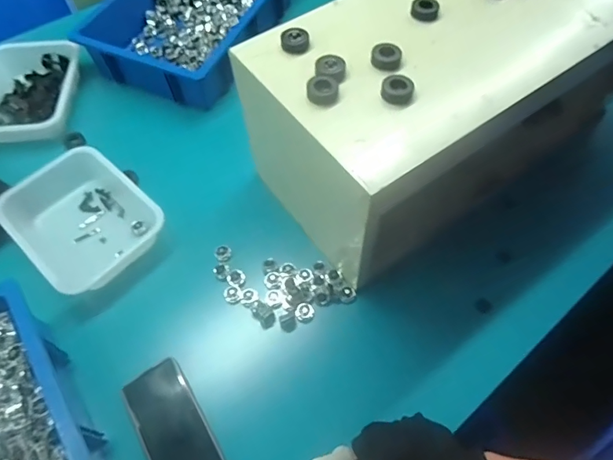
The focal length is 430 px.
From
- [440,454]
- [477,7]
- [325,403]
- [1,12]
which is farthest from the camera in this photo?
[1,12]

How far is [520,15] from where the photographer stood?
23.79 inches

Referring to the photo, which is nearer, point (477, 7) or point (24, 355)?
point (24, 355)

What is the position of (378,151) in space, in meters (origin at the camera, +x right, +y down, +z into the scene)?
(0.079, -0.087, 0.463)

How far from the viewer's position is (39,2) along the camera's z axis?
5.081 feet

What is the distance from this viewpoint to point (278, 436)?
78.6cm

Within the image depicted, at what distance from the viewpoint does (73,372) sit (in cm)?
62.6

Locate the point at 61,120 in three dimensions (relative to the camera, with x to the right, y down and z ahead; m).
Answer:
(-0.504, -0.228, 0.866)

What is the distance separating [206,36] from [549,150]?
2.567ft

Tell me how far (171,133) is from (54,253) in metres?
0.360

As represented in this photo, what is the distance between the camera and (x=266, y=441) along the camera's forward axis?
78.2cm

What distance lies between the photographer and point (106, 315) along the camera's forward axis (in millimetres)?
732

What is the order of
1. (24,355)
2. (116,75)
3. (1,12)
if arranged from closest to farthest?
(24,355) < (116,75) < (1,12)

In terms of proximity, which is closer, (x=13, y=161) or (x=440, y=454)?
(x=440, y=454)

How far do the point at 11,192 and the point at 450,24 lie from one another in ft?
2.464

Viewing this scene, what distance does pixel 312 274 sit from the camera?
2.253ft

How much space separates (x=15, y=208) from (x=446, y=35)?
770mm

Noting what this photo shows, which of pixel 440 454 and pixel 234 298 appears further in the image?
pixel 234 298

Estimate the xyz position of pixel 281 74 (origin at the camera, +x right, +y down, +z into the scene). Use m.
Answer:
(-0.033, -0.200, 0.534)

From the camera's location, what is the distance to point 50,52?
94.5cm

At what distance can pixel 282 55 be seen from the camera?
0.553 m

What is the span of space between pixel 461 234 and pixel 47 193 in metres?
0.757

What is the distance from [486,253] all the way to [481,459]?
1.336ft
